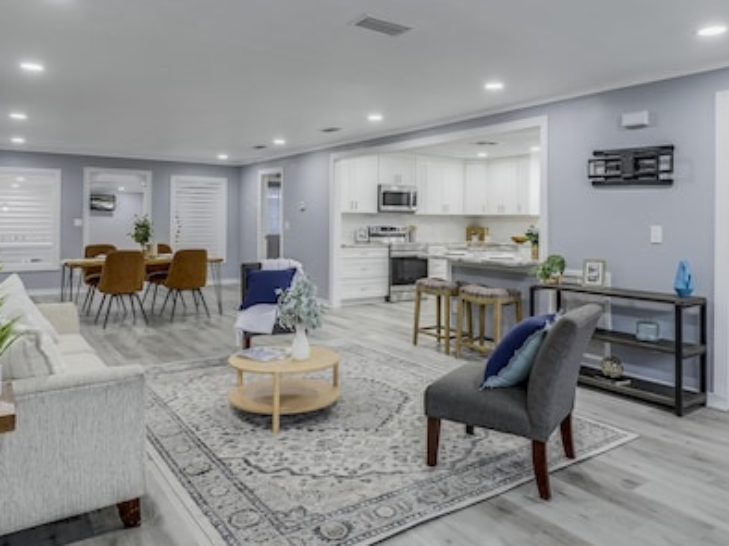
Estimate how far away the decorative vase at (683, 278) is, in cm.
393.2
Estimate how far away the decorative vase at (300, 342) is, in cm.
347.7
